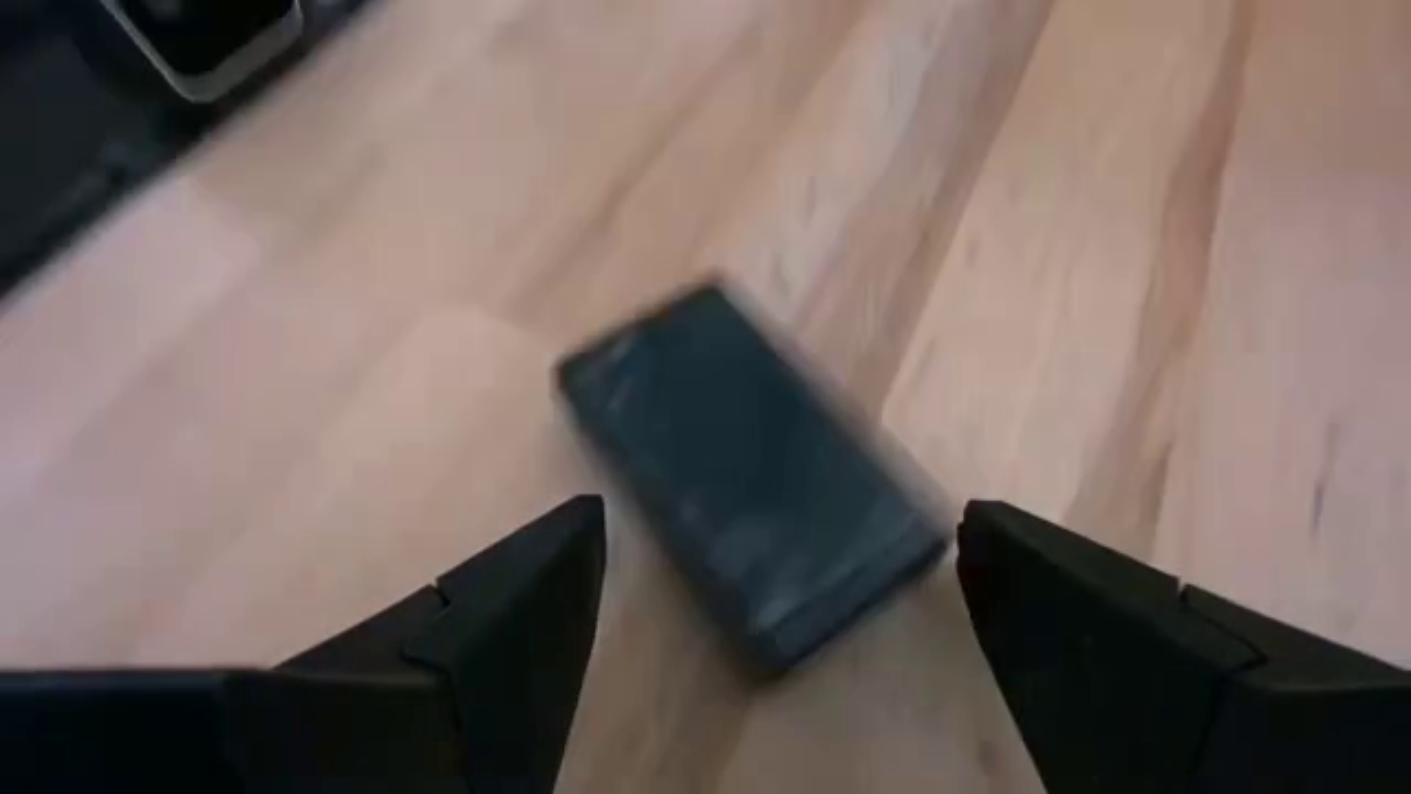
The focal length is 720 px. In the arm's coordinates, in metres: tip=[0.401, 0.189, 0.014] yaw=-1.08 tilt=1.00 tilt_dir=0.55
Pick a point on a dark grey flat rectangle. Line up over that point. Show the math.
Dark grey flat rectangle: at (750, 526)
Going straight down, the gripper lands at: (779, 522)
Error right in the picture ≈ -0.005 m
Error up in the picture ≈ -0.004 m
Picture right, in the arm's axes = (cos(yaw), sin(yaw)) = (cos(-1.08), sin(-1.08)) = (0.471, -0.882)
Picture up, in the arm's axes = (-sin(yaw), cos(yaw)) = (0.882, 0.471)
Move = error right × picture right + error up × picture up = -0.005 × (0.471, -0.882) + (-0.004) × (0.882, 0.471) = (-0.006, 0.003) m
Goal = tip + move = (0.401, 0.189) + (-0.006, 0.003) = (0.395, 0.192) m
Distance to move = √((-0.006)² + 0.003²) = 0.007 m
Lined up already (within 0.02 m)? 0.007 < 0.02, so yes
